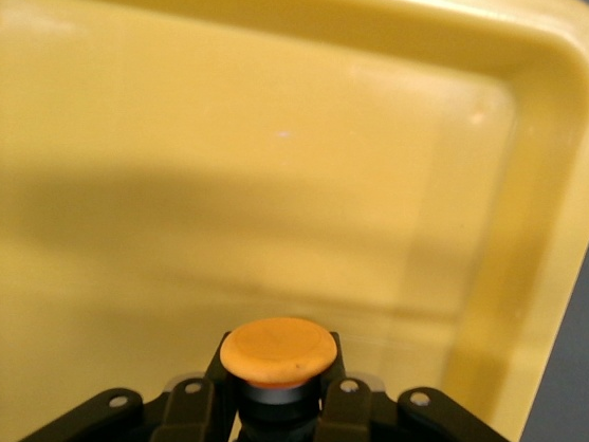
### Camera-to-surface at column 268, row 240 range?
0.173 meters

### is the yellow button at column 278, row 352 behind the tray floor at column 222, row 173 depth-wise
no

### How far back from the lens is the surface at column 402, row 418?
0.107 meters

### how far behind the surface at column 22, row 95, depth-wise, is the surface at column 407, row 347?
0.029 meters

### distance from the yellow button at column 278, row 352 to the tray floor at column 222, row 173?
0.075 meters

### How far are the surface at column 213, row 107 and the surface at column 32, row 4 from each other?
0.075 meters

